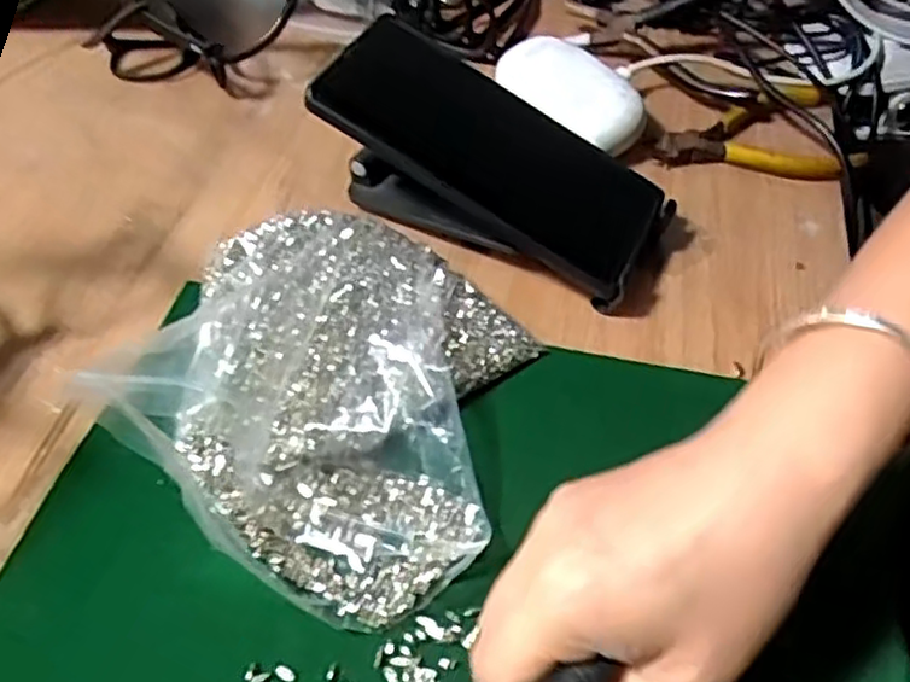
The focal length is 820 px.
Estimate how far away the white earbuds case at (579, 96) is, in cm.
46.2
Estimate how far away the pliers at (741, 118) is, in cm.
46.4
